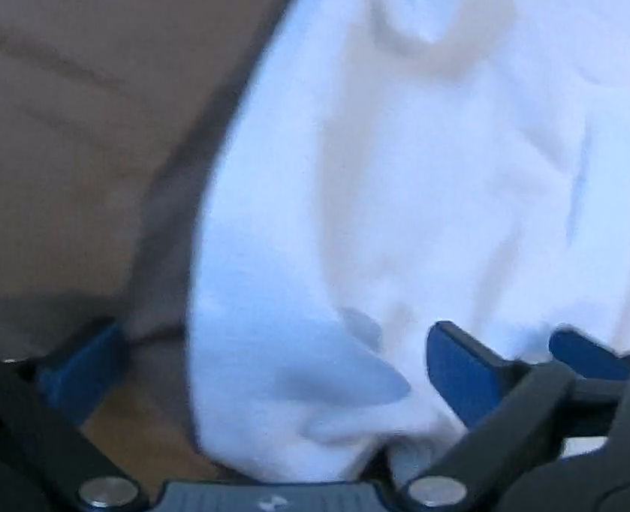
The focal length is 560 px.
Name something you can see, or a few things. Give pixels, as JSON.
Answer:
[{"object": "white garment", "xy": [473, 156]}]

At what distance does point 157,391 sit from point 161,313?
0.020 m

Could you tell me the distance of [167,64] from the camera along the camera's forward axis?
0.494ft

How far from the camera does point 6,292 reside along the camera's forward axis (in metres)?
0.114

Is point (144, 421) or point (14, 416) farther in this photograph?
point (144, 421)

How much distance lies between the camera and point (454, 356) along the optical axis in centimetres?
12.9

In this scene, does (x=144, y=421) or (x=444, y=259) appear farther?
(x=444, y=259)

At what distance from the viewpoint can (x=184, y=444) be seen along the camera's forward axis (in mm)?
137

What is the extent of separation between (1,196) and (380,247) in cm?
10.9

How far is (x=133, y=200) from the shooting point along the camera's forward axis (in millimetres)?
136

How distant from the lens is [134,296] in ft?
0.433

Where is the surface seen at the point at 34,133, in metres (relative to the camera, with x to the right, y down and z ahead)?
(-0.070, -0.030, 0.125)

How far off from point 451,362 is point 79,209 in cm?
9.7

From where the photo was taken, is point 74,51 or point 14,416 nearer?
point 14,416

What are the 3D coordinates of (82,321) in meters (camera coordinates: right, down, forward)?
(-0.054, 0.016, 0.123)

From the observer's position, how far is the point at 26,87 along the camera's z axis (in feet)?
0.414

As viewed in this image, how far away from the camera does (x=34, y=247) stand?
12.0cm
